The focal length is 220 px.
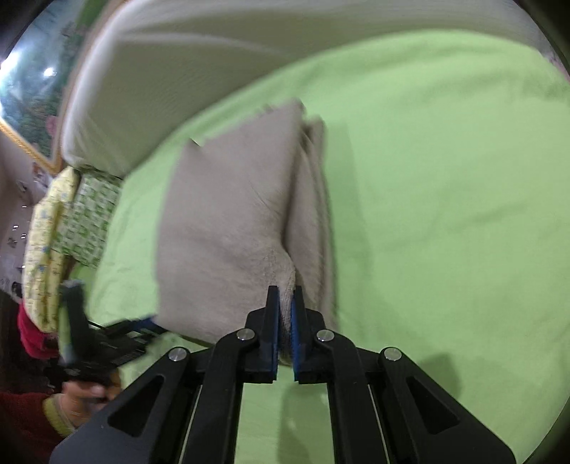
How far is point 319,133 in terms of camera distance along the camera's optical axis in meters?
0.228

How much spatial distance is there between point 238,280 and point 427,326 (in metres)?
0.150

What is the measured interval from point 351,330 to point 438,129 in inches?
8.17

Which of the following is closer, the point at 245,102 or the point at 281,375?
the point at 281,375

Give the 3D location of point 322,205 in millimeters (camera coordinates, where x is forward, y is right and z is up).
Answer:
(193, 34, 30)

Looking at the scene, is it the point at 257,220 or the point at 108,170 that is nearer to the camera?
the point at 257,220

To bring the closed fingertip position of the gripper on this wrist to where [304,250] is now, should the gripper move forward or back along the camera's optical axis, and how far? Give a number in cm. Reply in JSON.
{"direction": "forward", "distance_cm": 4.6}

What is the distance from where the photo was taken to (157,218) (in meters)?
0.380

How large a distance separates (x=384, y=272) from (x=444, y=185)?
0.310ft

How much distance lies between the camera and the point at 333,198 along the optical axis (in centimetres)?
19.9

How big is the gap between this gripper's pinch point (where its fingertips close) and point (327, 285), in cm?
4.9

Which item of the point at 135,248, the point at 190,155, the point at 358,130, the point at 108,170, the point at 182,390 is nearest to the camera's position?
the point at 182,390

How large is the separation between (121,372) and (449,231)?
1.600 feet

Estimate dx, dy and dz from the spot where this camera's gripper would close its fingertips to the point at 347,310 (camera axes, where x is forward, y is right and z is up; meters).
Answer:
(0.027, 0.047, -0.017)

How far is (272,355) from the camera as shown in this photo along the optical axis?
0.074 meters

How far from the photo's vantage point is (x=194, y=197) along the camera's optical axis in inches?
9.47

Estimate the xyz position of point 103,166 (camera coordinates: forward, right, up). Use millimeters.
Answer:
(515, -600, 239)

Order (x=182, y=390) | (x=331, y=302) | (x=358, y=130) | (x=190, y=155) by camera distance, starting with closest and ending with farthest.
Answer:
1. (x=182, y=390)
2. (x=331, y=302)
3. (x=358, y=130)
4. (x=190, y=155)

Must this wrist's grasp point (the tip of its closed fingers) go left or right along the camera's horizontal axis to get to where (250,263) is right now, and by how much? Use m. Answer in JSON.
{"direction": "left", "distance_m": 0.027}

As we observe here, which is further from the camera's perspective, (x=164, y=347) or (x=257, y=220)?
(x=164, y=347)

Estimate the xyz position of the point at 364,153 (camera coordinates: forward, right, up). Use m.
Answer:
(0.199, 0.080, 0.086)

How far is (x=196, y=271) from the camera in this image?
0.636 ft

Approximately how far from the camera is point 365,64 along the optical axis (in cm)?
22.8

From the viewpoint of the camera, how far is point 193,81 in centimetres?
31.2

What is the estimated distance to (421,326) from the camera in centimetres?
12.7

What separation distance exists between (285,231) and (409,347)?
0.439 ft

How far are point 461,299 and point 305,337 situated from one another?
12.5cm
